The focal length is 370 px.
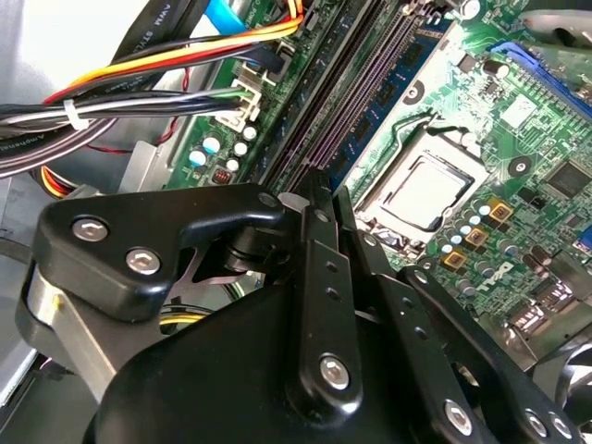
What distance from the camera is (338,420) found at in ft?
0.20

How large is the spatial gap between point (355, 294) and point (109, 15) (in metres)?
0.16

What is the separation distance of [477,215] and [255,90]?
0.14m

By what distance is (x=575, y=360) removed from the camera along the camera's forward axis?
186 mm

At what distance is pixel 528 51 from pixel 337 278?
0.413ft

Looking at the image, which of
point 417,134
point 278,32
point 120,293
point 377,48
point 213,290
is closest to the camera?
point 120,293

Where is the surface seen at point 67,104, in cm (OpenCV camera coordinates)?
(-6.9, -3.5, 11.0)

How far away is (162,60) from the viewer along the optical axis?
10.9 centimetres

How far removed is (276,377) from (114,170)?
0.550ft

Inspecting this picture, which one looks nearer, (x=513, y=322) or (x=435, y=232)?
(x=435, y=232)

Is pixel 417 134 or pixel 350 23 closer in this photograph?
pixel 350 23

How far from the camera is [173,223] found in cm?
8.6

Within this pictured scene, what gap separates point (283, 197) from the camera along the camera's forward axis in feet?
0.45

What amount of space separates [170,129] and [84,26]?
0.06m

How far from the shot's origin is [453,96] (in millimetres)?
170

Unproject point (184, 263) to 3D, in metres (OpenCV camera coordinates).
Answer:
(-0.029, 0.012, 0.097)

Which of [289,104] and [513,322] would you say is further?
[513,322]

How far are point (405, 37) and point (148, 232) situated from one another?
132 millimetres

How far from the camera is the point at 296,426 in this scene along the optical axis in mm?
60

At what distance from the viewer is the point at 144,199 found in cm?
8.9

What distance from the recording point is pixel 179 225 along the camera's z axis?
3.42 inches

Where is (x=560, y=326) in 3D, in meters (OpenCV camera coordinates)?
(0.167, 0.067, 0.228)

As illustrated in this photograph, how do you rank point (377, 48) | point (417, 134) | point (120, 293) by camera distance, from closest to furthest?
1. point (120, 293)
2. point (377, 48)
3. point (417, 134)
